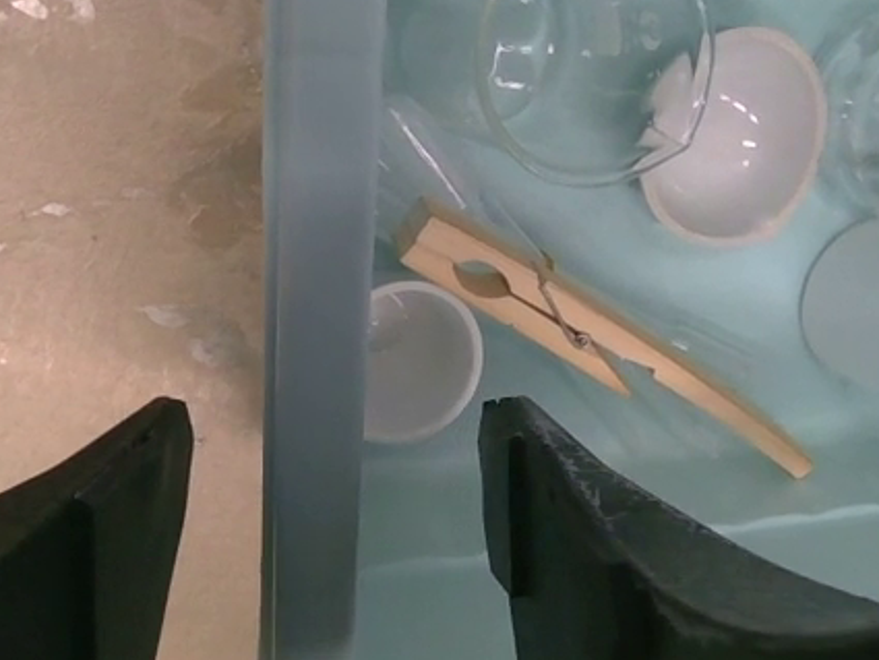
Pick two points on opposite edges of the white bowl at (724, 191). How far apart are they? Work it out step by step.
Real size: about 6.2 cm
Edge pixels: (696, 238), (799, 44)
Apparent size = sqrt((799 - 696)^2 + (238 - 44)^2) = 220 px
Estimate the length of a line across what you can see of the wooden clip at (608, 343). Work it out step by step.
Real size: about 2.0 cm
Edge pixels: (589, 376), (624, 317)
Apparent size = sqrt((624 - 589)^2 + (376 - 317)^2) = 69 px
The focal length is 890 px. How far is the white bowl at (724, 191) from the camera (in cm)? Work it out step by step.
Depth = focal length * real size / apparent size = 890 * 6.2 / 220 = 25.1 cm
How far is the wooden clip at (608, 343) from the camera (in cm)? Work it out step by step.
Depth = focal length * real size / apparent size = 890 * 2.0 / 69 = 25.8 cm
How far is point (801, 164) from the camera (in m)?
0.267
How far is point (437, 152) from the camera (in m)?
0.251
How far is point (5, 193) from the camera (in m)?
0.236
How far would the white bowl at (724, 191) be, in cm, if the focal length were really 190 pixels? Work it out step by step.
Depth = focal length * real size / apparent size = 190 * 6.2 / 220 = 5.4 cm
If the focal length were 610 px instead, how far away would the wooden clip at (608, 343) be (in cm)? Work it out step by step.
Depth = focal length * real size / apparent size = 610 * 2.0 / 69 = 17.7 cm
